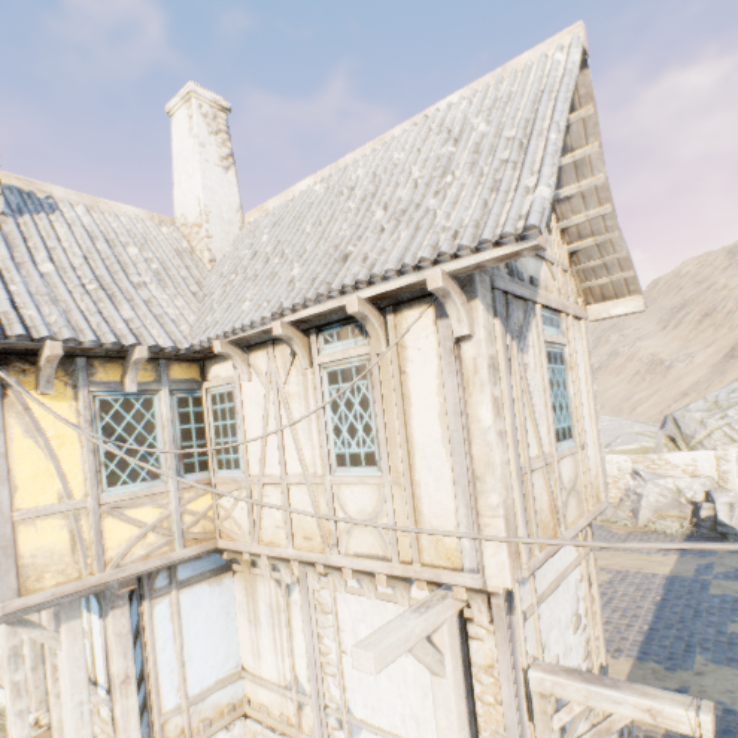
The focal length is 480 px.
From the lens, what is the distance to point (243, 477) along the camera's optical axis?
21.8ft

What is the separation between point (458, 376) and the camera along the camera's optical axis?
463 cm

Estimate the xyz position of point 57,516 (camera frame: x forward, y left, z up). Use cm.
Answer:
(545, 371, -177)

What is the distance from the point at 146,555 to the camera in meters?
6.16

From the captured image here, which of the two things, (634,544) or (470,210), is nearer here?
(634,544)

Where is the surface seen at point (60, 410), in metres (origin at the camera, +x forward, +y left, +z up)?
(5.69, 3.76, -0.52)

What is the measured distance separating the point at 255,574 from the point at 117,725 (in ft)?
8.63

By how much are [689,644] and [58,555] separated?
40.9 ft

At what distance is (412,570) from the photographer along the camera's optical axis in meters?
4.84

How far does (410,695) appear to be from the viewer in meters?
5.56

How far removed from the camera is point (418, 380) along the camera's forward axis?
4913 mm

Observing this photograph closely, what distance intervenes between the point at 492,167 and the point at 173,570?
271 inches

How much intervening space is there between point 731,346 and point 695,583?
6862cm

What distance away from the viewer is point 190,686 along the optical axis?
689 centimetres

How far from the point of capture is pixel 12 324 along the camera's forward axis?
202 inches

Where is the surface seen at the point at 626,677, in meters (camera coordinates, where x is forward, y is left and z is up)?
(9.23, -5.19, -6.22)

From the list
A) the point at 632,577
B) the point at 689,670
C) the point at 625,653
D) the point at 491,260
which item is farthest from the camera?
the point at 632,577

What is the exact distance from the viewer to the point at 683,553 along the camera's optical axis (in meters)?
16.1

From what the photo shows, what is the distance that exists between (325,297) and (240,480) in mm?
3106

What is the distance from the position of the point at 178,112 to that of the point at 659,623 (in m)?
15.7

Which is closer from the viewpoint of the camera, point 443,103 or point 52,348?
point 52,348

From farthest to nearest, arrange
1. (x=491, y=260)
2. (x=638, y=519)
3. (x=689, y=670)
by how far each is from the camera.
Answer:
1. (x=638, y=519)
2. (x=689, y=670)
3. (x=491, y=260)

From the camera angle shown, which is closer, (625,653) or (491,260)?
(491,260)
